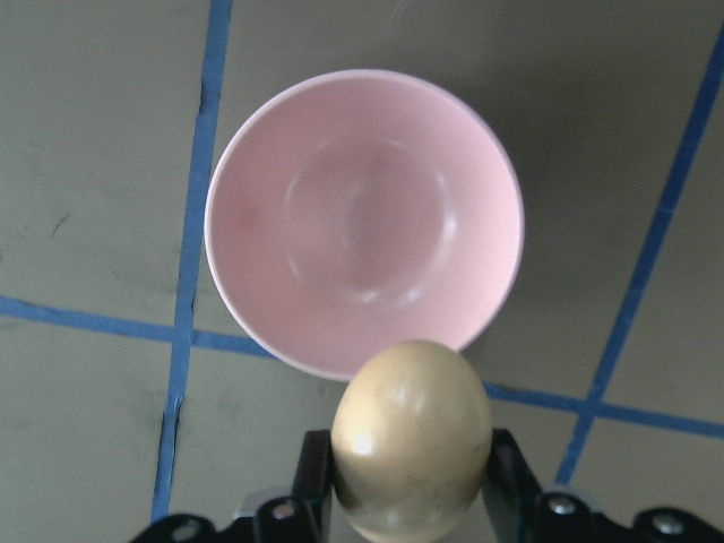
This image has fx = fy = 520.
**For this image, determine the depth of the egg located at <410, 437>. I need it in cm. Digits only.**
13.0

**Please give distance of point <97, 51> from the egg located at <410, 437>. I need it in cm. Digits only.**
23.3

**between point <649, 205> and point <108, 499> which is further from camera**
point <108, 499>

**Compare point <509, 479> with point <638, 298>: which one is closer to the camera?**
point <509, 479>

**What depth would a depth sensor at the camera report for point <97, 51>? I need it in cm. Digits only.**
24.8

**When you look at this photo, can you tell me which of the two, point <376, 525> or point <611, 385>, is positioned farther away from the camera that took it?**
point <611, 385>

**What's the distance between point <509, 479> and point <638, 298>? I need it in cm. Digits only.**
19.8

